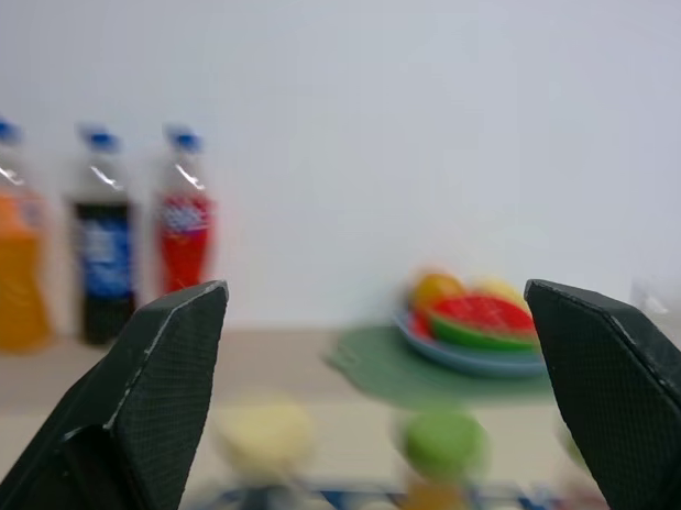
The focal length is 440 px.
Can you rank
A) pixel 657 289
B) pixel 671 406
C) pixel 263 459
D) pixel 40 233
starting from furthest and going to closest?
pixel 657 289
pixel 40 233
pixel 263 459
pixel 671 406

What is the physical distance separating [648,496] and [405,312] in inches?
21.69

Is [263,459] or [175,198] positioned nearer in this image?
[263,459]

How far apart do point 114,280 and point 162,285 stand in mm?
55

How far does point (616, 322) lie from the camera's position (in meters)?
0.07

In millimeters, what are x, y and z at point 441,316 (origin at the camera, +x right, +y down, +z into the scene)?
(120, 72, 515)

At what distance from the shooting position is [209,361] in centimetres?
9.0

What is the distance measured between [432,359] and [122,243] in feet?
1.25

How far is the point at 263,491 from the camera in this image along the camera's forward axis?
6.52 inches

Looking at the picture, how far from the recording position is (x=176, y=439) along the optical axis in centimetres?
7.2

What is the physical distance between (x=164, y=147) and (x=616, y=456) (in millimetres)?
522

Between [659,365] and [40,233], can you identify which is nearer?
[659,365]

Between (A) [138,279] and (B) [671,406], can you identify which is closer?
(B) [671,406]

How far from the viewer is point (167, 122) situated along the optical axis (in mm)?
496

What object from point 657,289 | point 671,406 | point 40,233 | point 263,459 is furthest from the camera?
point 657,289

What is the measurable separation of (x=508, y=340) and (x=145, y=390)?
0.46 metres

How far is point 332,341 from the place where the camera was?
1.820ft

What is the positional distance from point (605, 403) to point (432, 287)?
51.0 centimetres

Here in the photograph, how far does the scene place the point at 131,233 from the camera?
0.49 m

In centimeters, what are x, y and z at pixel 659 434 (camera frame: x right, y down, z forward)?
(4.5, 2.5, 6.0)

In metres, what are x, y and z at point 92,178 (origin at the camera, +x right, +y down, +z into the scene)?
(-0.269, -0.083, 0.468)

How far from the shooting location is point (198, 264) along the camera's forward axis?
509 mm

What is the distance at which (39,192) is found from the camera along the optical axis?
47.0cm
